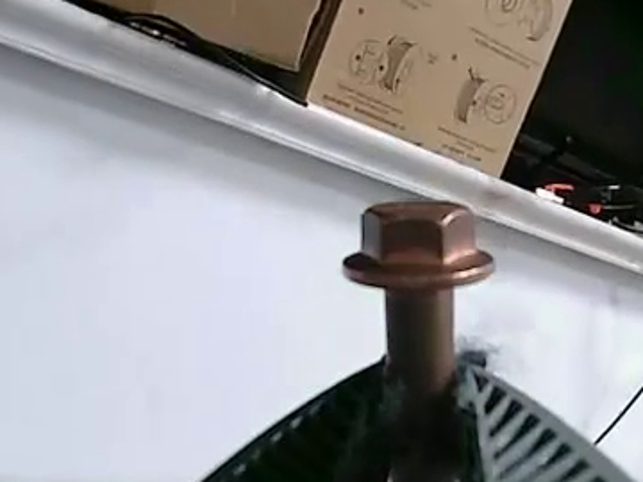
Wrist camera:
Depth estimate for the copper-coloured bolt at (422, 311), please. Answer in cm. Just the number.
11.1
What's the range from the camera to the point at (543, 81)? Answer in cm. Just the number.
75.9
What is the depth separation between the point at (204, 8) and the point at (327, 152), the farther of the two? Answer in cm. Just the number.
8.5
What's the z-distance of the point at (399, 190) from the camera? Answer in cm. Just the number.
57.3
